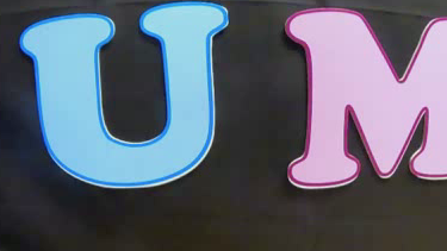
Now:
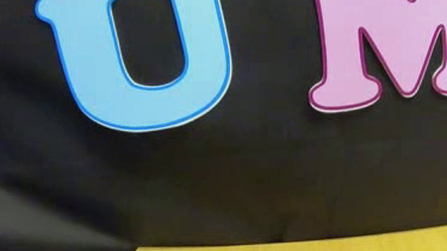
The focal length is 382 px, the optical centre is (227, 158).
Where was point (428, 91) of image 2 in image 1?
[404, 172]
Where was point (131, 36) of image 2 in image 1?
[115, 85]
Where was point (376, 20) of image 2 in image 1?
[363, 99]
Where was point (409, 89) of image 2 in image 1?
[386, 170]
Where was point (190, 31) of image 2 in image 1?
[176, 89]
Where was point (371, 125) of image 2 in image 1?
[344, 203]
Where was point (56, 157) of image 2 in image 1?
[15, 199]
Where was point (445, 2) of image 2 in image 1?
[432, 85]
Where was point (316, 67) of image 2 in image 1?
[299, 141]
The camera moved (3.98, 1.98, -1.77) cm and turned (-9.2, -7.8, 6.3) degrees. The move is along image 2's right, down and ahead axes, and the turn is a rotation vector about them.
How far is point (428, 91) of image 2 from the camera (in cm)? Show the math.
Match in image 1: (404, 172)
Lens distortion: too large to triangulate
Depth by eye ≈ 56.4 cm
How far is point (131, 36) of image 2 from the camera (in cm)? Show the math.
Match in image 1: (115, 85)
Lens distortion: too large to triangulate
Depth by eye ≈ 57.3 cm
